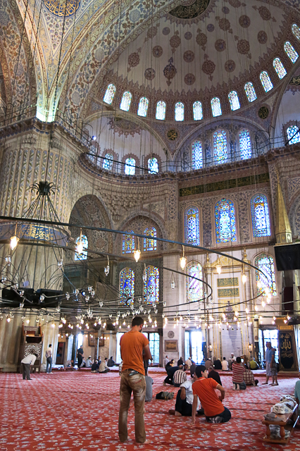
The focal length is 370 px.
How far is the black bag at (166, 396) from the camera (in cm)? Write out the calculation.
Opposite edges: (155, 395), (173, 396)
Actual size ≈ 31.9 cm
Size in the image = √((173 - 155)² + (396 - 395)²) = 18 px
Distance from the camera = focal length × actual size / size in the image = 370 × 31.9 / 18 = 655.7 cm
